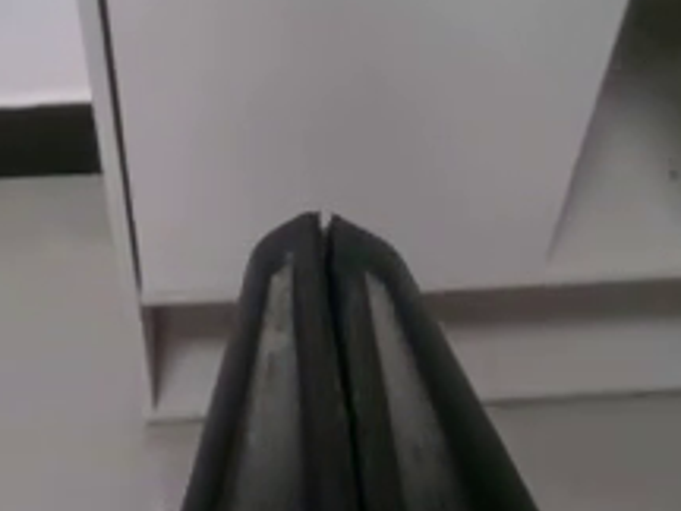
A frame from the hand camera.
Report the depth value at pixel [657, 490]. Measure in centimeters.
65.8 centimeters.
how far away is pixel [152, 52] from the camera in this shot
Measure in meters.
0.431 meters.
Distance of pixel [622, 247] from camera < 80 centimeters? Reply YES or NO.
YES.
